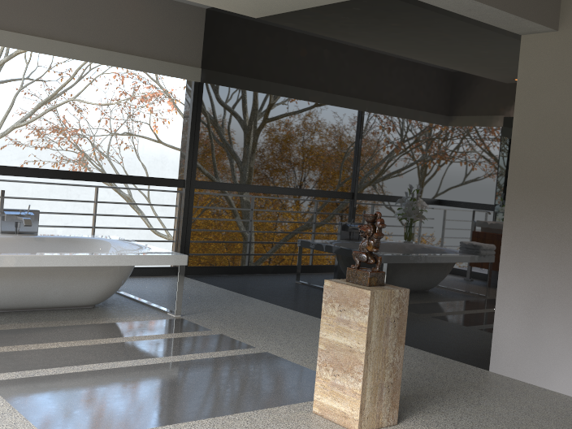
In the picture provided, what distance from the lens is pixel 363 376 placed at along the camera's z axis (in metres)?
3.53

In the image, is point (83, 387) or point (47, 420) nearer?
point (47, 420)

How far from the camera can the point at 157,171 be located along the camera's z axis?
31.9 ft

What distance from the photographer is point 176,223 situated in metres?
12.1

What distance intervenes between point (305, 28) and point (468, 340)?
320cm

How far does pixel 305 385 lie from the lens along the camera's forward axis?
14.0 ft

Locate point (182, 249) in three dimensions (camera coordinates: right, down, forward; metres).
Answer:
(-1.16, 0.39, 8.06)

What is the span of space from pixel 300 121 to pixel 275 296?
166 cm

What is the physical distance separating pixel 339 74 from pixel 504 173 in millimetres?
1899

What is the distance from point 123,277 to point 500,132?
3122mm

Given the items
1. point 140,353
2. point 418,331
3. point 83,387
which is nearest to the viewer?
point 83,387

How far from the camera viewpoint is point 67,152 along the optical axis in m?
8.72

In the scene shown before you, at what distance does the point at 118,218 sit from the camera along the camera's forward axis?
9.28 metres

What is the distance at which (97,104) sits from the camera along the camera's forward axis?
62.1ft

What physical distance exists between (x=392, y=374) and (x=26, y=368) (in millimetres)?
2041

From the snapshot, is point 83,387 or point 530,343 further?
point 530,343

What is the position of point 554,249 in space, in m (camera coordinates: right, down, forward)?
(1.73, 0.22, 4.70)

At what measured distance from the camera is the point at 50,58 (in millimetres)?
8726

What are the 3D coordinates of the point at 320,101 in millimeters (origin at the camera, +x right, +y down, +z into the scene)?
(309, -1010, 6445)

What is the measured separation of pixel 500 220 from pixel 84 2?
14.9 ft

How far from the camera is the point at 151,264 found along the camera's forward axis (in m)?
5.65

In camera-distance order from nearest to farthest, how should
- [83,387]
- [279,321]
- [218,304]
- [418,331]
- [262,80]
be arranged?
1. [83,387]
2. [418,331]
3. [279,321]
4. [218,304]
5. [262,80]

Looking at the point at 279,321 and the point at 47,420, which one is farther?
the point at 279,321
